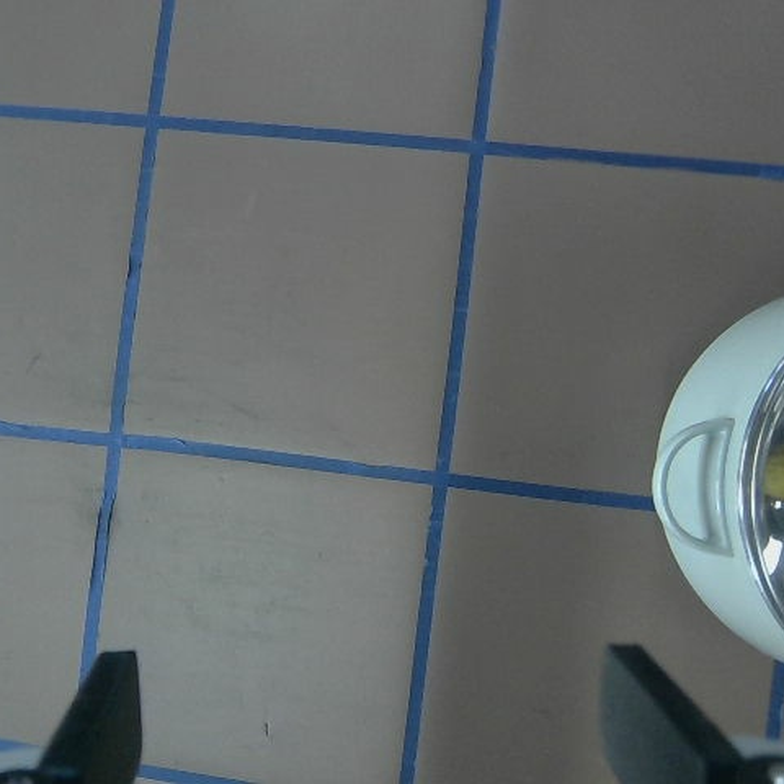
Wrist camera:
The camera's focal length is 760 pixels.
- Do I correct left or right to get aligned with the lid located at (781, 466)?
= right
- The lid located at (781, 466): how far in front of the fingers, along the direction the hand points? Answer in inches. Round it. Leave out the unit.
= 11
